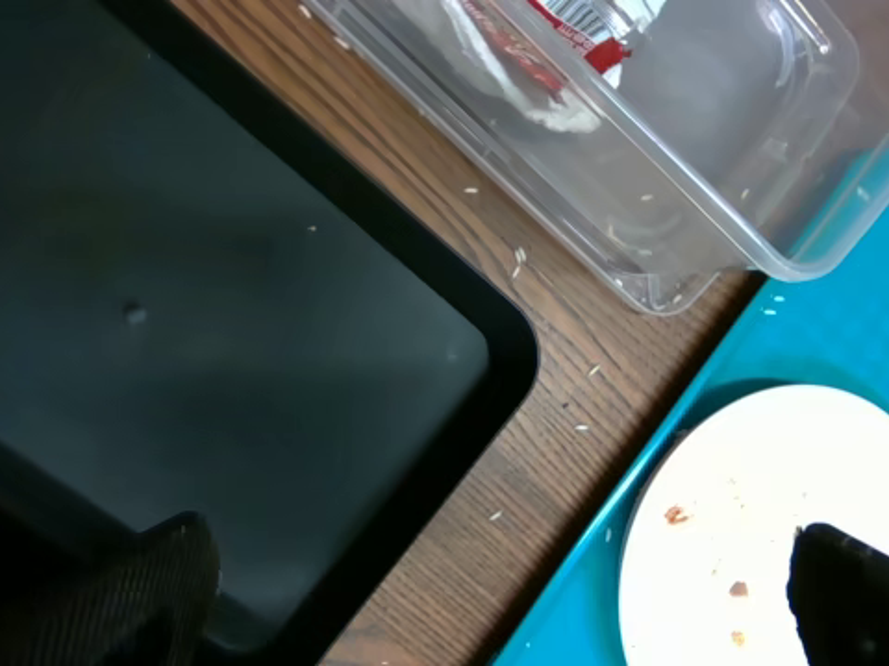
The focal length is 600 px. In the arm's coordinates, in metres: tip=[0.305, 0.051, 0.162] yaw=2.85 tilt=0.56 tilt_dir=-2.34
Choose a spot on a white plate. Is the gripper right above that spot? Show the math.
White plate: at (802, 459)
Where the gripper would land: (393, 424)
Error right in the image ≈ 0.201 m
Error up in the image ≈ -0.020 m
Image right, in the arm's axes = (cos(yaw), sin(yaw)) = (cos(2.85), sin(2.85)) = (-0.958, 0.287)
Image up, in the arm's axes = (-sin(yaw), cos(yaw)) = (-0.287, -0.958)
Move = error right × image right + error up × image up = 0.201 × (-0.958, 0.287) + (-0.020) × (-0.287, -0.958) = (-0.187, 0.077) m
New position = tip + move = (0.305, 0.051) + (-0.187, 0.077) = (0.118, 0.128) m
Distance to move = √((-0.187)² + 0.077²) = 0.202 m
Lined up (within 0.02 m)? 0.202 ≥ 0.02, so no
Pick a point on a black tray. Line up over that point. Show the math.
Black tray: at (213, 345)
Where the gripper would land: (393, 424)
Error right in the image ≈ -0.071 m
Error up in the image ≈ 0.033 m
Image right, in the arm's axes = (cos(yaw), sin(yaw)) = (cos(2.85), sin(2.85)) = (-0.958, 0.287)
Image up, in the arm's axes = (-sin(yaw), cos(yaw)) = (-0.287, -0.958)
Move = error right × image right + error up × image up = -0.071 × (-0.958, 0.287) + 0.033 × (-0.287, -0.958) = (0.059, -0.052) m
New position = tip + move = (0.305, 0.051) + (0.059, -0.052) = (0.364, -0.001) m
Distance to move = √(0.059² + (-0.052)²) = 0.079 m
Already lined up (within 0.02 m)? 0.079 ≥ 0.02, so no
